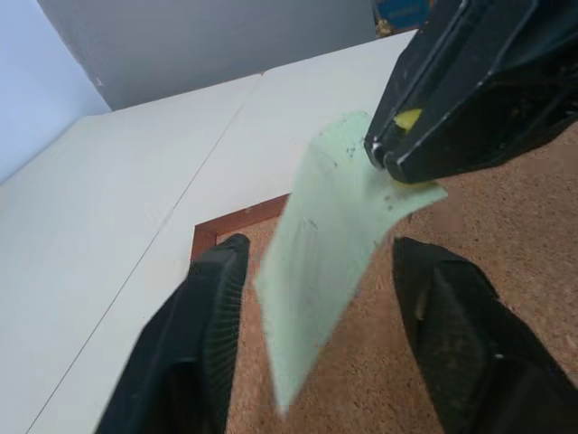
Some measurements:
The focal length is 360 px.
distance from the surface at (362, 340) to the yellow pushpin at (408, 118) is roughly 12 cm
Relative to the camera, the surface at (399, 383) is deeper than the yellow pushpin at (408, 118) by 8 cm.
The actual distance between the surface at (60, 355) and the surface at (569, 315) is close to 28 cm.
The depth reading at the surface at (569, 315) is 13 cm.
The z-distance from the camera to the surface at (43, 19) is 64 cm.
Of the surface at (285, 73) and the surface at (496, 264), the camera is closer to the surface at (496, 264).
